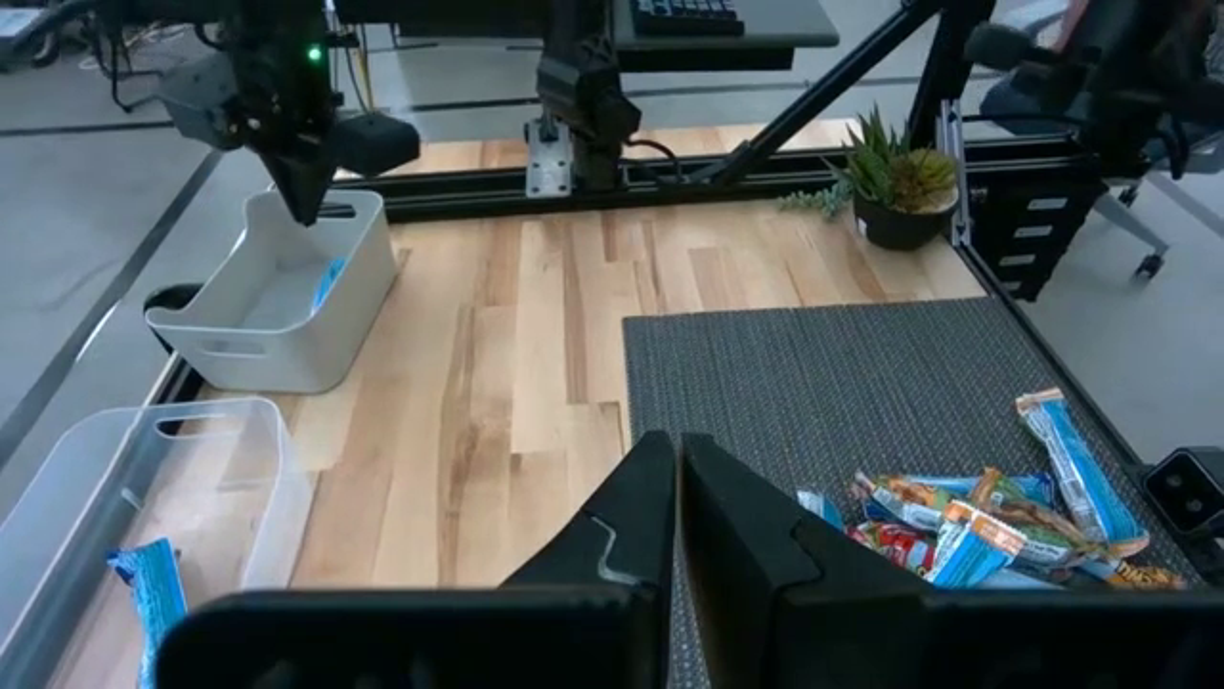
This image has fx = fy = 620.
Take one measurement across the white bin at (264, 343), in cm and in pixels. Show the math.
Actual span ≈ 22.2 cm
Opposite edges: (210, 384), (379, 196)
Span in the image = √((379 − 210)² + (384 − 196)²) = 253 px
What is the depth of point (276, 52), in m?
0.392
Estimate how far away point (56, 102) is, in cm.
284.6
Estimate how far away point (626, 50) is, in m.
0.893
